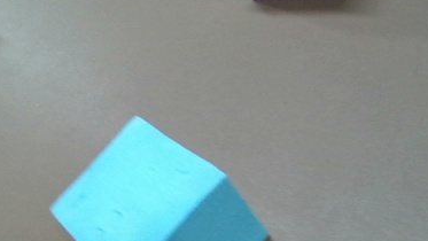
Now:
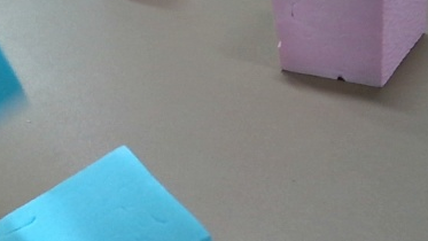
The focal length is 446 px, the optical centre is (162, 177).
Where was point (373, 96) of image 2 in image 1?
[341, 6]
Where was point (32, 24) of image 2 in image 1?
[7, 7]
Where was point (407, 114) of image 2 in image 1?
[373, 16]
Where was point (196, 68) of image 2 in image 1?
[175, 15]
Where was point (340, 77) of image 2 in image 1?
out of view
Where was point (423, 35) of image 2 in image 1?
out of view
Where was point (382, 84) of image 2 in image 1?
out of view
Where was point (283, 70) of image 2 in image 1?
out of view
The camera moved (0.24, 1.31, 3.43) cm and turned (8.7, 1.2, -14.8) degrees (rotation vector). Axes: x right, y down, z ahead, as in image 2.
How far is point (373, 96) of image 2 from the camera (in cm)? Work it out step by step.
In image 1: (341, 6)
Lens distortion: small
Without the rotation = (341, 6) rotated by (-8.7, -1.2, 14.8) degrees = (351, 127)
Shift in y = 127 - 96 = 31 px
Pixels from centre = 127 - 177 = -50 px
Depth = (focal length · move down - pixels from centre · move ahead) / shift = (446 · 1.31 - (-50) · 3.43) / 31 = (584.26 - (-171.5)) / 31 = 755.76 / 31 = 24.4 cm
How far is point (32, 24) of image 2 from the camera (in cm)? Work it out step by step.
In image 1: (7, 7)
Lens distortion: small
Without the rotation = (7, 7) rotated by (-8.7, -1.2, 14.8) degrees = (43, 46)
Shift in y = 46 - 24 = 22 px
Pixels from centre = 46 - 177 = -131 px
Depth = (focal length · move down - pixels from centre · move ahead) / shift = (446 · 1.31 - (-131) · 3.43) / 22 = (584.26 - (-449.33)) / 22 = 1033.59 / 22 = 47.0 cm
